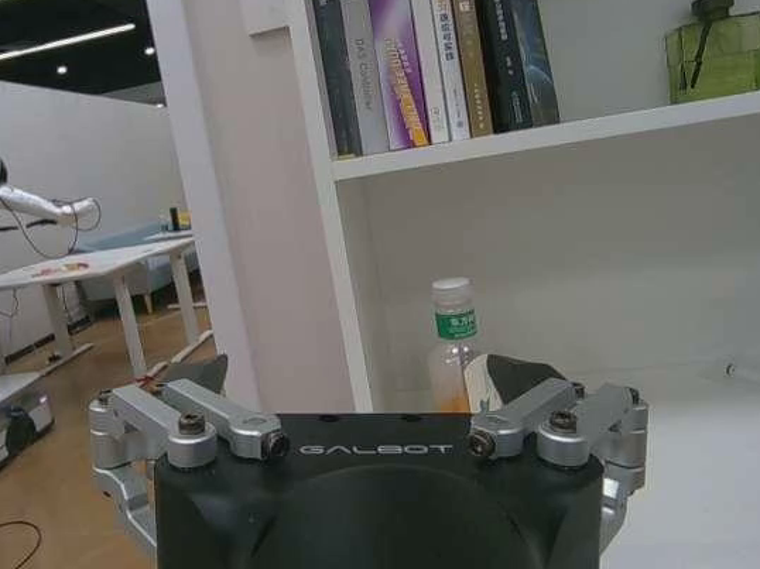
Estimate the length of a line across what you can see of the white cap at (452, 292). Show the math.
Real size ≈ 4.0 cm
Edges: (432, 292), (472, 292)
Size in pixels = 472 − 432 = 40 px
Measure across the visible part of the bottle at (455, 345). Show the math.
Real size ≈ 4.0 cm
Edges: (435, 345), (475, 345)
Size in pixels = 475 − 435 = 40 px
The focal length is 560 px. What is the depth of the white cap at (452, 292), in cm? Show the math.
Distance = focal length × real size / size in pixels = 560 × 4.0 / 40 = 56.0 cm
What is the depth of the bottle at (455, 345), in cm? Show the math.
Distance = focal length × real size / size in pixels = 560 × 4.0 / 40 = 56.0 cm
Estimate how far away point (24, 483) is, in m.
2.324
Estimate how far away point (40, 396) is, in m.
2.765
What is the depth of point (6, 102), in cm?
453.9
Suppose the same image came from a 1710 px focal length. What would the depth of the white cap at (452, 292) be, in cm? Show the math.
Distance = focal length × real size / size in pixels = 1710 × 4.0 / 40 = 171.0 cm
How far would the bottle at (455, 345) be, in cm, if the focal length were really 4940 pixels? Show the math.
Distance = focal length × real size / size in pixels = 4940 × 4.0 / 40 = 494.0 cm
